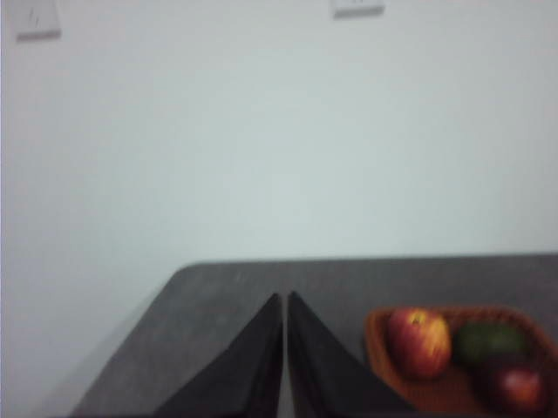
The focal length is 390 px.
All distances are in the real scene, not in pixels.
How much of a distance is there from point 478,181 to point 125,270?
704 millimetres

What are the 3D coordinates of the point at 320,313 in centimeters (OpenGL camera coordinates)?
(5.4, -16.2, -61.7)

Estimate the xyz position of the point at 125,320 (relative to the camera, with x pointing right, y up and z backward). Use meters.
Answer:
(-0.341, -0.237, -0.846)

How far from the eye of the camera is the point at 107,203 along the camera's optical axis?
0.758m

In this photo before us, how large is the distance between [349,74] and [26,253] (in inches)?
28.07

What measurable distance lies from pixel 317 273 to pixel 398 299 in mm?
161

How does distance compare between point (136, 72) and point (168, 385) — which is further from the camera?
point (136, 72)

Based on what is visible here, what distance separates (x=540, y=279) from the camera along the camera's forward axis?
2.216ft

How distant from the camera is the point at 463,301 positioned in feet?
2.050

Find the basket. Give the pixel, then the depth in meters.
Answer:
(384, 349), 0.460 meters

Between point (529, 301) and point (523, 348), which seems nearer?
point (523, 348)

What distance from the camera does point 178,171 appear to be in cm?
73.5

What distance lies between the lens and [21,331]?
856 millimetres

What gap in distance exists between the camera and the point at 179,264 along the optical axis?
0.801 metres

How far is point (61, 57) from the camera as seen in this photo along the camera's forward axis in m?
0.671

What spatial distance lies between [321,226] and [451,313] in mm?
323

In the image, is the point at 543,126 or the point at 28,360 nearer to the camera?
the point at 543,126

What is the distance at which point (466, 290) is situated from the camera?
25.87 inches
